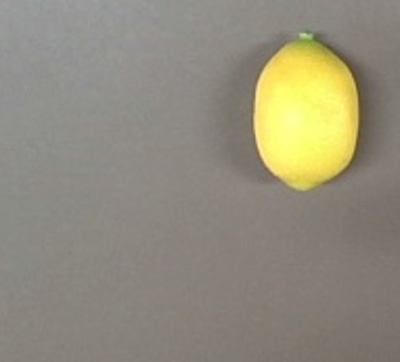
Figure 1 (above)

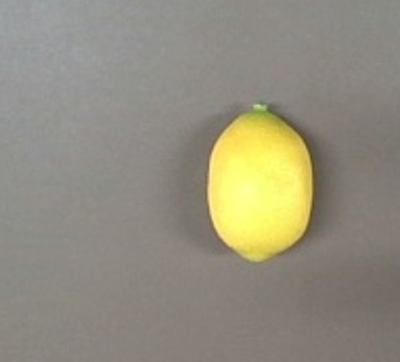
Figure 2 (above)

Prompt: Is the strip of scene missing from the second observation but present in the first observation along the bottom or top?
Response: bottom

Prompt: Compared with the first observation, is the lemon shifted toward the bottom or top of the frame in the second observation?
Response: bottom

